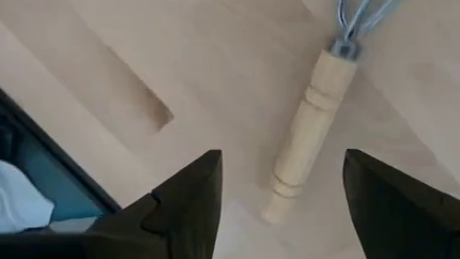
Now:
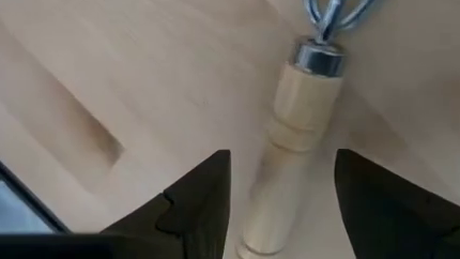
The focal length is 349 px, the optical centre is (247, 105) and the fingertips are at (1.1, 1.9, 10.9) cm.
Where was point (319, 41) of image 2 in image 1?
[345, 39]
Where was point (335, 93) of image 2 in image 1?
[352, 73]
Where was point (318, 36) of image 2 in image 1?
[345, 36]
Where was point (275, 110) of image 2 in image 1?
[315, 83]
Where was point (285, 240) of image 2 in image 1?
[307, 176]
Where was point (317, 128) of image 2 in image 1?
[338, 97]
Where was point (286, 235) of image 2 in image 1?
[308, 173]
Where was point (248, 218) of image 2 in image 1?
[286, 160]
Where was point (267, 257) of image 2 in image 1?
[295, 188]
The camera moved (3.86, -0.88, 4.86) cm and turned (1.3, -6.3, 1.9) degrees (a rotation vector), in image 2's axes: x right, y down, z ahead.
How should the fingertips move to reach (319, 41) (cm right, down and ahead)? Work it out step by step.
Same point in image 1: (345, 39)
Lens distortion: small
Without the rotation = (345, 39) rotated by (-1.3, 6.3, -1.9) degrees = (385, 41)
Shift in x = 385 - 319 = 66 px
Pixels from centre = 385 - 247 = 138 px
Depth = (focal length * move right - pixels from centre * move ahead) / shift = (349 * 3.86 - 138 * 4.86) / 66 = (1347.14 - 670.68) / 66 = 676.46 / 66 = 10.2 cm
Right of the camera = (x - centre x) * depth / focal length = (319 - 247) * 10.2 / 349 = 2.1 cm
Down from the camera = (y - centre y) * depth / focal length = (41 - 105) * 10.2 / 349 = -1.9 cm
Offset = (right, down, depth) - fingertips = (2.1, -1.9, 10.2) - (1.1, 1.9, 10.9) = (1.0, -3.8, -0.7) cm
Would closing now pinch that exact spot? no
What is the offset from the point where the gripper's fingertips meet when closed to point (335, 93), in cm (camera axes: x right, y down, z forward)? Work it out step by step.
Same point in image 1: (352, 73)
Lens distortion: small
Without the rotation = (352, 73) rotated by (-1.3, 6.3, -1.9) degrees = (394, 76)
Shift in x = 394 - 335 = 59 px
Pixels from centre = 394 - 247 = 147 px
Depth = (focal length * move right - pixels from centre * move ahead) / shift = (349 * 3.86 - 147 * 4.86) / 59 = (1347.14 - 714.42) / 59 = 632.72 / 59 = 10.7 cm
Right of the camera = (x - centre x) * depth / focal length = (335 - 247) * 10.7 / 349 = 2.7 cm
Down from the camera = (y - centre y) * depth / focal length = (93 - 105) * 10.7 / 349 = -0.4 cm
Offset = (right, down, depth) - fingertips = (2.7, -0.4, 10.7) - (1.1, 1.9, 10.9) = (1.6, -2.3, -0.2) cm
Would closing now pinch that exact spot? no
